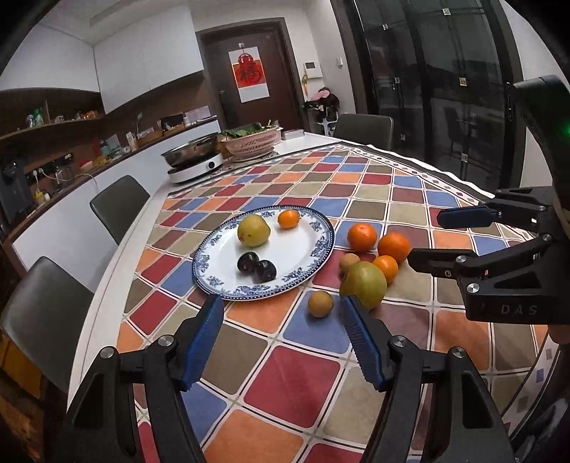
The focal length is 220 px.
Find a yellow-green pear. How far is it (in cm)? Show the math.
Pixel: (253, 230)
Edge pixels: (239, 241), (266, 222)
Size in pixels = sqrt((266 - 239)^2 + (241 - 222)^2) = 33 px
Physical size: about 4.9 cm
Distance from the camera = focal length * physical size / size in pixels = 220 * 4.9 / 33 = 32.7 cm
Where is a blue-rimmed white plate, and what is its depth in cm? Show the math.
Pixel: (314, 246)
Edge pixels: (191, 271), (334, 235)
Size in pixels = sqrt((334 - 191)^2 + (271 - 235)^2) = 147 px
Physical size: about 21.6 cm
Distance from the camera = focal length * physical size / size in pixels = 220 * 21.6 / 147 = 32.3 cm
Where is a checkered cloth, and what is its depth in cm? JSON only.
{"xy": [306, 385], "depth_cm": 16.1}
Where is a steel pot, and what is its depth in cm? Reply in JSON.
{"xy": [193, 159], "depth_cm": 78.0}
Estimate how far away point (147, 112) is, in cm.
160.8
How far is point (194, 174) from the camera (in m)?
0.777
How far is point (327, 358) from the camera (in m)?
0.179
